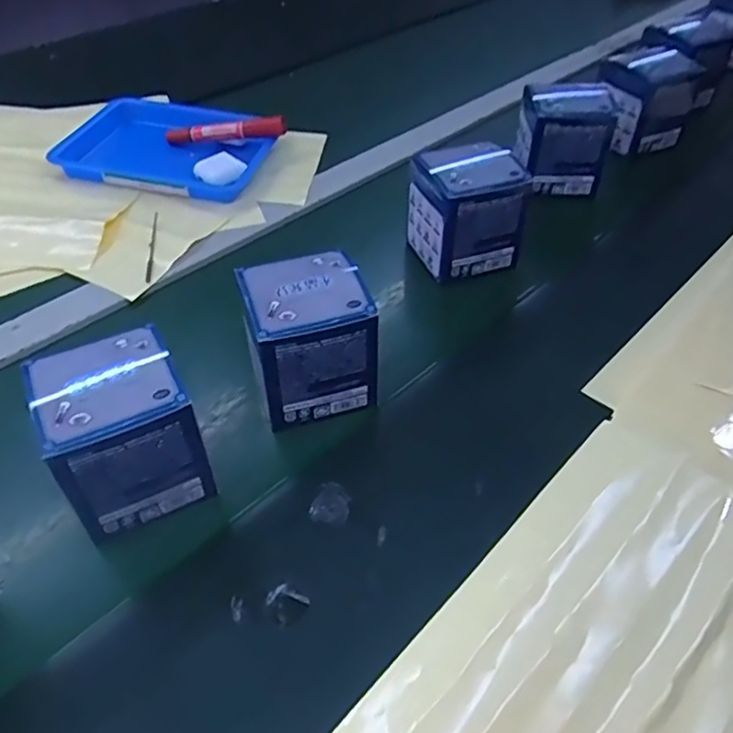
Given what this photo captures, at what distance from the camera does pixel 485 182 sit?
518 millimetres

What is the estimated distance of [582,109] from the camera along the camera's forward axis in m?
0.634

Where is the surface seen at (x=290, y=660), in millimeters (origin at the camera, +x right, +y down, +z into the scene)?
(-41, 161, 342)

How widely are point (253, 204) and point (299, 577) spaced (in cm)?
41.4

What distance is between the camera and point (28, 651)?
0.370 m

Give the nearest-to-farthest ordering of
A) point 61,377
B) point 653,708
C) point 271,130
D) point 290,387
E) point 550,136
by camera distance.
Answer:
point 653,708
point 61,377
point 290,387
point 550,136
point 271,130

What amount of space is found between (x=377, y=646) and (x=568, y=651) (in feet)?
0.332

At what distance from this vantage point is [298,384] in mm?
427

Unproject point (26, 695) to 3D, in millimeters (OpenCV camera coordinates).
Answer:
(-193, 186, 353)

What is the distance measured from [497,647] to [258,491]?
0.193 meters

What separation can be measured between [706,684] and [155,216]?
57.9 cm

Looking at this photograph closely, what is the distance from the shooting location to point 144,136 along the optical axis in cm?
74.2

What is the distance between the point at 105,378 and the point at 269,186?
376 mm

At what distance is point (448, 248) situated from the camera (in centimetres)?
54.3

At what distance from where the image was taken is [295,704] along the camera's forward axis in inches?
12.93

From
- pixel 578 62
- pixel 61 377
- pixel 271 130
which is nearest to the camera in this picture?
pixel 61 377

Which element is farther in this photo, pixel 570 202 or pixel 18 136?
pixel 18 136

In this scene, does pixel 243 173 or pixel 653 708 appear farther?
pixel 243 173

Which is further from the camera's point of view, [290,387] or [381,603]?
[290,387]

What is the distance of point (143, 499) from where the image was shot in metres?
0.381

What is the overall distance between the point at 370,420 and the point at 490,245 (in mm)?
205

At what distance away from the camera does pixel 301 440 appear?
457 millimetres

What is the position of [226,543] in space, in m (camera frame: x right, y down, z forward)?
(-0.091, 0.114, 0.404)
